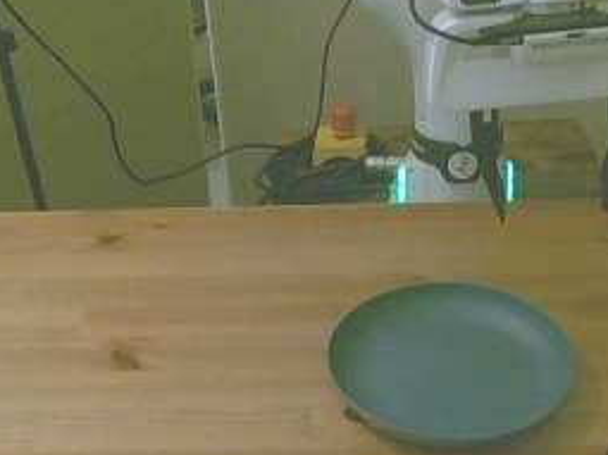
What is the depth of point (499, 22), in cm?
67.3
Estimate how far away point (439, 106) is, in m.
0.711
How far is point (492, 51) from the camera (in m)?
0.695
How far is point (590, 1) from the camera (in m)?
0.654
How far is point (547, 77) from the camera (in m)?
0.701
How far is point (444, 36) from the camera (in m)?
0.681
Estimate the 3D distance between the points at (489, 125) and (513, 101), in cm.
2.7
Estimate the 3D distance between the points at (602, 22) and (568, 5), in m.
0.045
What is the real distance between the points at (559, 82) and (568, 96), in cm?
1.4
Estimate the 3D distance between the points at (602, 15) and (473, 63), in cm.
9.8
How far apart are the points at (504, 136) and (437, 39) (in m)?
0.099
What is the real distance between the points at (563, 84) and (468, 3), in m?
0.101
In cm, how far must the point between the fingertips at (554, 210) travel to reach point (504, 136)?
8.4
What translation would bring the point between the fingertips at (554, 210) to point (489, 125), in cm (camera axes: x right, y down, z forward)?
-6.1, -6.4, -4.4
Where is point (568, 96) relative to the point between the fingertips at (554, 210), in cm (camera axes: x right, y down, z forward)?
-0.4, -8.3, -6.1
